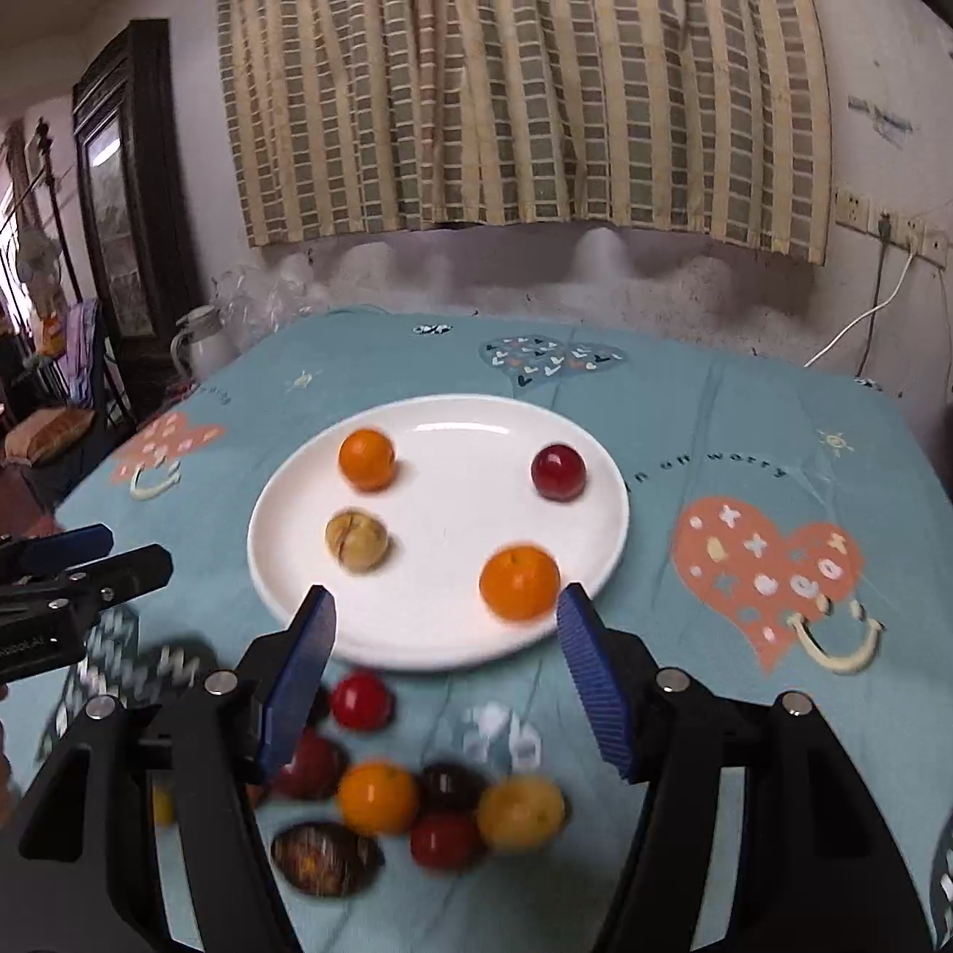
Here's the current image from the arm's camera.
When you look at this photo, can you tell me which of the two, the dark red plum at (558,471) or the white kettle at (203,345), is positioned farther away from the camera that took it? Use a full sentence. In terms of distance to the camera, between the dark red plum at (558,471) and the white kettle at (203,345) the larger belongs to the white kettle.
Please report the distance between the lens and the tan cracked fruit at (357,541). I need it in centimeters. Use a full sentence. The camera is separated from the tan cracked fruit at (357,541) by 27.3cm.
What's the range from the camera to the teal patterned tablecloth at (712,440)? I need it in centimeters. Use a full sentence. The camera sees the teal patterned tablecloth at (712,440) at a depth of 34.6cm.
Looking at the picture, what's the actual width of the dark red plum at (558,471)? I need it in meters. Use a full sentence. Measured across, the dark red plum at (558,471) comes to 0.039m.
